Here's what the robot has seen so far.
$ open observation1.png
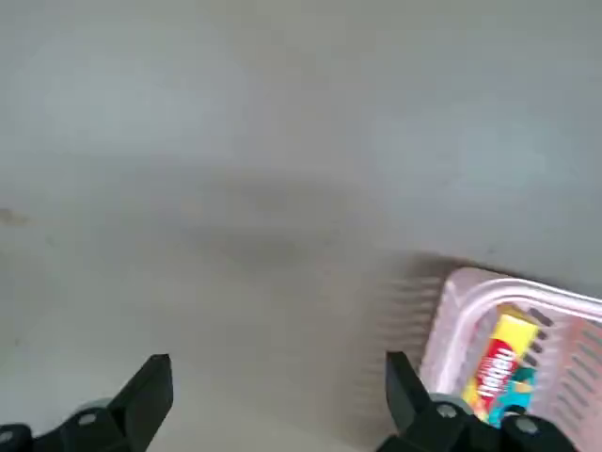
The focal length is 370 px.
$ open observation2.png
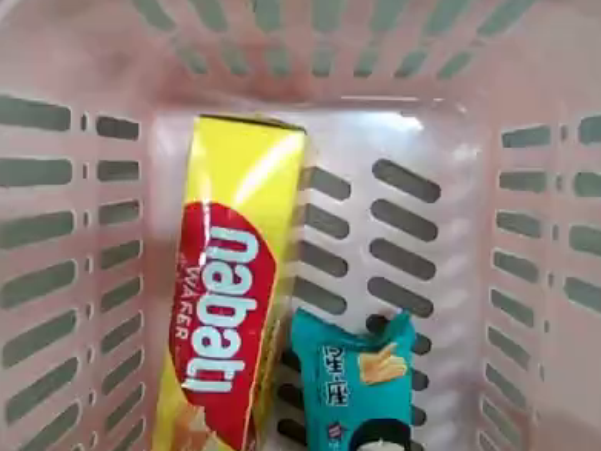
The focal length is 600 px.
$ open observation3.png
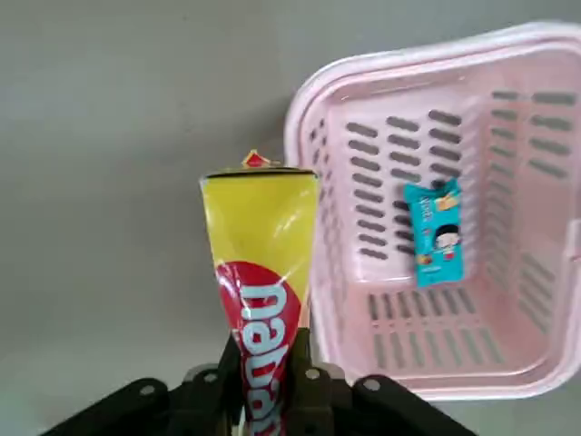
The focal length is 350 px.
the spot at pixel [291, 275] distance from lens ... 11.2 centimetres
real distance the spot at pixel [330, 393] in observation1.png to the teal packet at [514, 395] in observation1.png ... 22.7 centimetres
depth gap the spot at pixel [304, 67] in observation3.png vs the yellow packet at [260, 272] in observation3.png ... 23.9 centimetres
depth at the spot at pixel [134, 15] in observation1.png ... 47.1 centimetres
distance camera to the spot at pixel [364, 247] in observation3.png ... 41.9 centimetres
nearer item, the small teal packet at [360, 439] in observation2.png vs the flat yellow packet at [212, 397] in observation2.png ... The flat yellow packet
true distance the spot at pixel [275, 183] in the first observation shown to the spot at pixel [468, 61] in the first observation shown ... 26.8 centimetres
